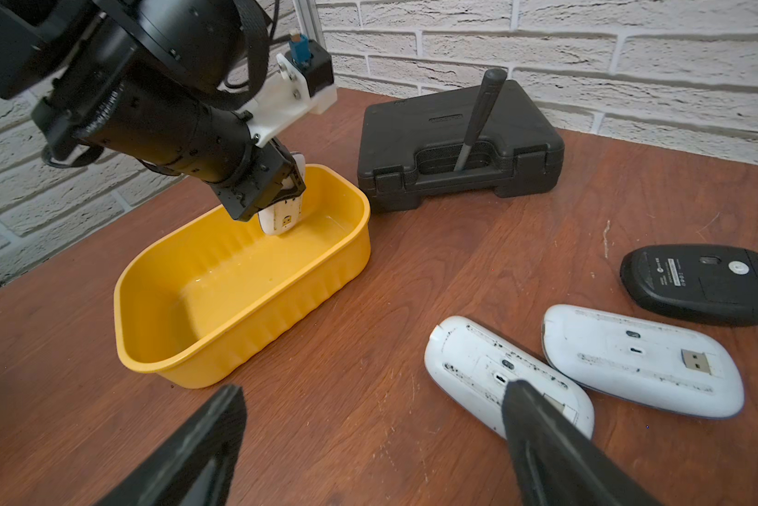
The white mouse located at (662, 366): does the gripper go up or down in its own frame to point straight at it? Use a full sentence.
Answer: In the end effector's frame, the vertical direction toward the white mouse located at (662, 366) is down.
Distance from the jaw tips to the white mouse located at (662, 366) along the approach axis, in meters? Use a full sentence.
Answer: The gripper's remaining advance to be level with the white mouse located at (662, 366) is 0.086 m.
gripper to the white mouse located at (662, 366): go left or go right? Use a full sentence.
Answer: From the hand's current position, the white mouse located at (662, 366) is to the right.
